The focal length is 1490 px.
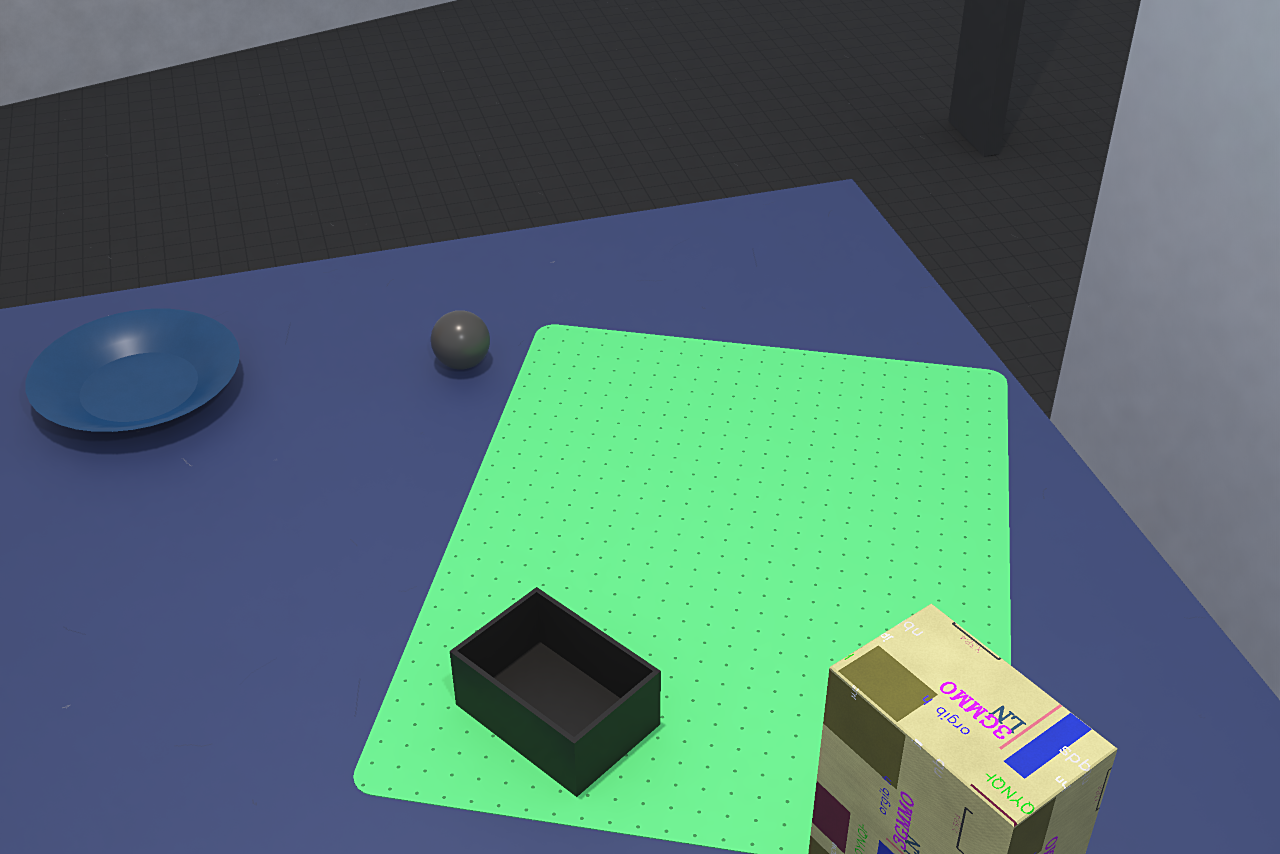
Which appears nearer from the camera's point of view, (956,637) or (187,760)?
(956,637)

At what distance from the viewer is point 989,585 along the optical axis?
35.82 inches

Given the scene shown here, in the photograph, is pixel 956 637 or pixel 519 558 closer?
pixel 956 637

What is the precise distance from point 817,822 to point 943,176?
207.0cm

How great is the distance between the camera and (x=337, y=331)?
112.4cm

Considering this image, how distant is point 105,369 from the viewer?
108.0cm

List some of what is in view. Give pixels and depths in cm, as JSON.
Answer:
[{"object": "tray", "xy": [559, 687], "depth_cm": 84.3}]

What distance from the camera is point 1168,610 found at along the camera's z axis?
89.4cm

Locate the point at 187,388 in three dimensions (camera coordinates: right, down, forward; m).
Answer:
(-0.323, -0.027, 1.062)

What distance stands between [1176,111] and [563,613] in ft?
2.50

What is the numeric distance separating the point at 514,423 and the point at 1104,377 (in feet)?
2.27

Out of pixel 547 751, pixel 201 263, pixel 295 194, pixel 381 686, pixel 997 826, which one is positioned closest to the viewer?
pixel 997 826

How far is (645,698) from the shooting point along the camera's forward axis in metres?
0.80

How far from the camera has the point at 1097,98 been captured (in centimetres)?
285.6

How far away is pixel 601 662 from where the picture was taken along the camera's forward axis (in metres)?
0.83

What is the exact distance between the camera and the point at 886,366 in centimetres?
108.6

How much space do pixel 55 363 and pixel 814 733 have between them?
60.9cm

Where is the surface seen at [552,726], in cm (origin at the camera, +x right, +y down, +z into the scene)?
(-4.5, 15.5, 76.9)
